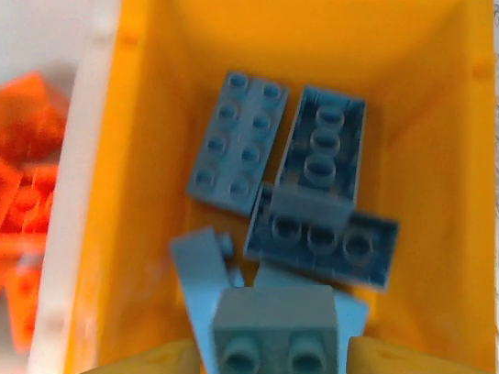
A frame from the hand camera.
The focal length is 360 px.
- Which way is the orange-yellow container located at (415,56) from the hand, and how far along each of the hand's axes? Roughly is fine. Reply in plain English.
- Should be 6 cm to the right, 7 cm up and 8 cm forward.
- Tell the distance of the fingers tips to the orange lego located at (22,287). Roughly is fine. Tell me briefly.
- My estimate: 12 cm.
